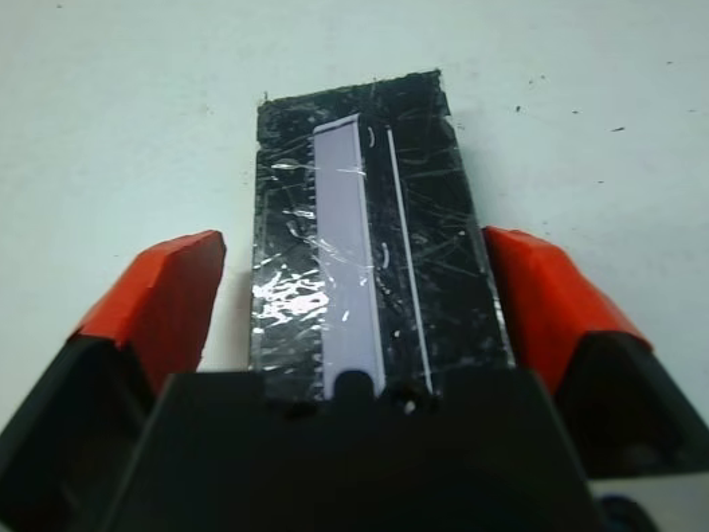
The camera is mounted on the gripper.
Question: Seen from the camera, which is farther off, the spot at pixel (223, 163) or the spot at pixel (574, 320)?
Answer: My answer is the spot at pixel (223, 163).

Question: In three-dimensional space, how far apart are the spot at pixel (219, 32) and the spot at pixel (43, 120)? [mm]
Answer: Best guess: 88 millimeters.

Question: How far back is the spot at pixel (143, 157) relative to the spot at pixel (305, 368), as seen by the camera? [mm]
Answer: Close to 71 millimeters.

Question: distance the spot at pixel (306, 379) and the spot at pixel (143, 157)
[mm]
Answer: It comes to 126 millimeters.

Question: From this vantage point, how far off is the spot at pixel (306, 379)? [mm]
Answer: Estimated at 94 millimeters.

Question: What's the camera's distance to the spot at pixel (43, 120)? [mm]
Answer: Roughly 181 millimeters.

